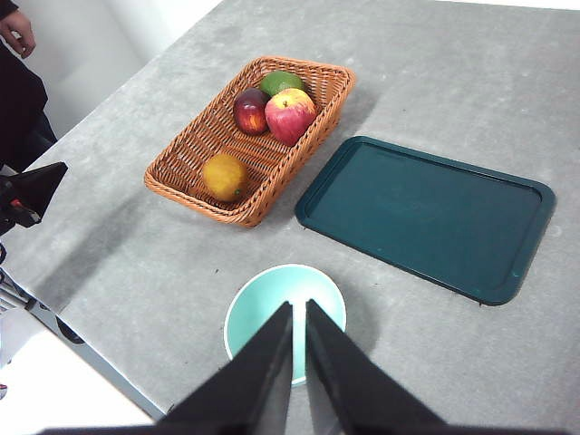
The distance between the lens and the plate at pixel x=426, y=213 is 481 millimeters.
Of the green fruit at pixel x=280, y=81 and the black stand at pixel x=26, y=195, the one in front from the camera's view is the black stand.
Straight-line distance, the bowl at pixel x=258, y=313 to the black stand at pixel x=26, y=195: 295 millimeters.
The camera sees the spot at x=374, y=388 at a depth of 75 millimeters.
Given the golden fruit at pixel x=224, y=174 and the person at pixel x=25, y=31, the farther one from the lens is the person.
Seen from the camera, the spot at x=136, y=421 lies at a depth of 425 millimeters.
